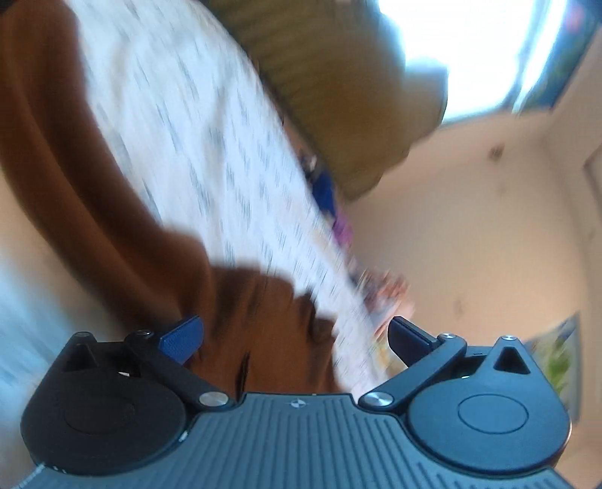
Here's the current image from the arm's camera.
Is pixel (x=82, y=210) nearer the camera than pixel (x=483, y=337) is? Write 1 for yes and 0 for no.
1
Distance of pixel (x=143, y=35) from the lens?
17.2 cm.
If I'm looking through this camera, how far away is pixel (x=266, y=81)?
87.4 cm.
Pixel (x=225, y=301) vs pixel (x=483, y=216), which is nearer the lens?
Pixel (x=225, y=301).
